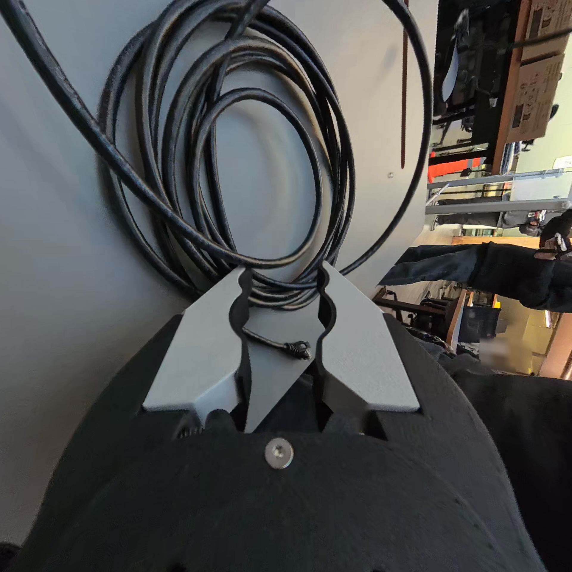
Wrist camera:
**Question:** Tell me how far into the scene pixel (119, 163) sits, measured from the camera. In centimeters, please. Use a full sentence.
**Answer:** The estimated depth of pixel (119, 163) from the camera is 8.0 cm.

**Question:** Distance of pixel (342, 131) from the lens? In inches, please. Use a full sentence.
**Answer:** Pixel (342, 131) has a depth from the camera of 7.9 in.

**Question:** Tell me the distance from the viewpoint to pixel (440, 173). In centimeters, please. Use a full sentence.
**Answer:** Looking through the camera, pixel (440, 173) is about 322.2 cm away.

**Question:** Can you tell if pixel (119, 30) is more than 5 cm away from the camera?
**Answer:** yes

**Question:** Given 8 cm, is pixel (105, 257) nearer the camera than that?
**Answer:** no

